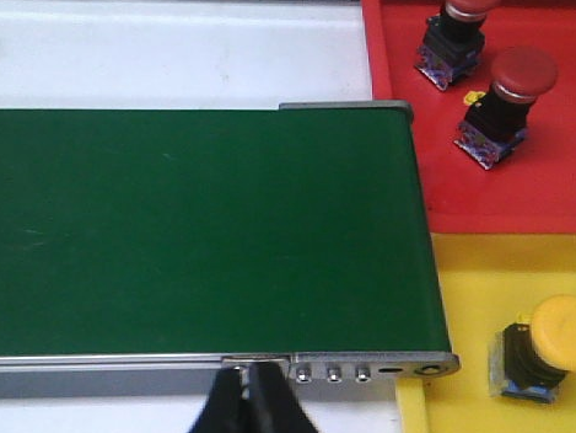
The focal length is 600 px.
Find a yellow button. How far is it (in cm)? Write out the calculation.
Location: (572, 335)
Edge pixels: (572, 297), (572, 370)
Size in the image = 370 − 297 = 73 px
True size ≈ 3.6 cm
Distance = focal length × true size ÷ size in the image = 600 × 3.6 ÷ 73 = 29.6 cm
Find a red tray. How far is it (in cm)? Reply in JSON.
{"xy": [572, 181], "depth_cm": 41.2}
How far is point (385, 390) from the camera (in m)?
0.345
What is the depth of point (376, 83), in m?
0.416
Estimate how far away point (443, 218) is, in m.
0.365
